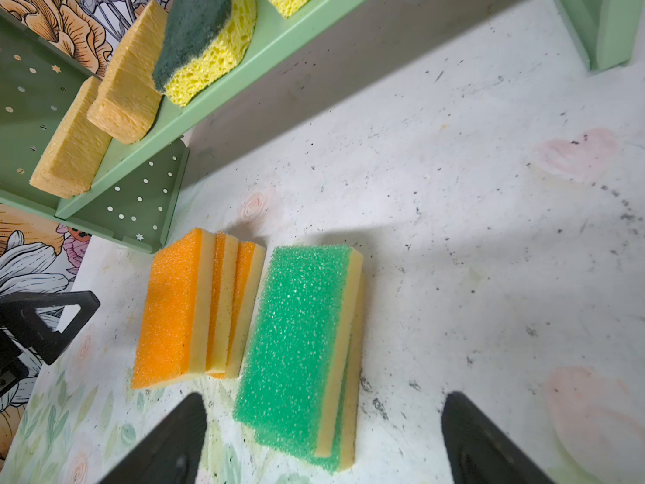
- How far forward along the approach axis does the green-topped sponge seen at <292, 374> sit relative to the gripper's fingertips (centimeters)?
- 6.5 centimeters
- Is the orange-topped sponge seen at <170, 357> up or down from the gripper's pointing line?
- down
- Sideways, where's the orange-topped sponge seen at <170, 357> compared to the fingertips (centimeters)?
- left 11.2 centimeters
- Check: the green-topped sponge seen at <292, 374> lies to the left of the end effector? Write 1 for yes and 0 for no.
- 1
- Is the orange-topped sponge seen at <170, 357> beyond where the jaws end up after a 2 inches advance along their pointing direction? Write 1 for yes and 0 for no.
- 1
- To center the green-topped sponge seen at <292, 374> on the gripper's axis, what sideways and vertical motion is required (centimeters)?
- left 1.7 centimeters; down 6.1 centimeters
